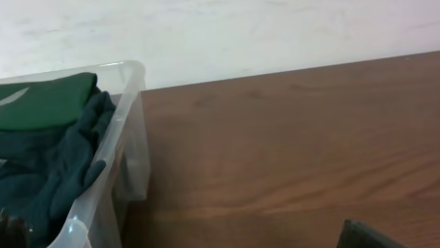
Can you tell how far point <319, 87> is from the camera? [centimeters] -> About 55.8 cm.
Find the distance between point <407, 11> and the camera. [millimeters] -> About 607 mm.
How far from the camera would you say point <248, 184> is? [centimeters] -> About 36.4 cm.
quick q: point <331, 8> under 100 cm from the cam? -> Yes.
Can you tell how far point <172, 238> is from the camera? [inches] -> About 11.9 in.
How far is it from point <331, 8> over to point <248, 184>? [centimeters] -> About 39.1 cm.
